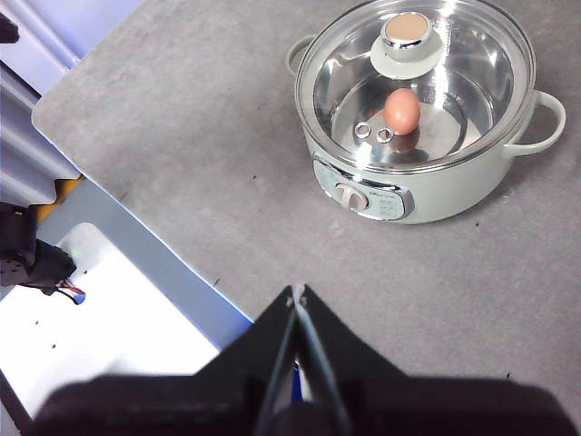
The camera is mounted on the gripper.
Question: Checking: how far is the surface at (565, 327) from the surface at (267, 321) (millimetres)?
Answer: 431 mm

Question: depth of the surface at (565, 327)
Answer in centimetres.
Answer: 41.8 cm

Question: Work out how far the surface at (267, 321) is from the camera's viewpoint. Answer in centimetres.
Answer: 10.2 cm

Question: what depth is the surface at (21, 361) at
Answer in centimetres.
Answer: 54.4 cm

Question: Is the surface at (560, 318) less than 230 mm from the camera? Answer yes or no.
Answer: no

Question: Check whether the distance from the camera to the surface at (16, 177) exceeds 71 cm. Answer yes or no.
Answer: yes

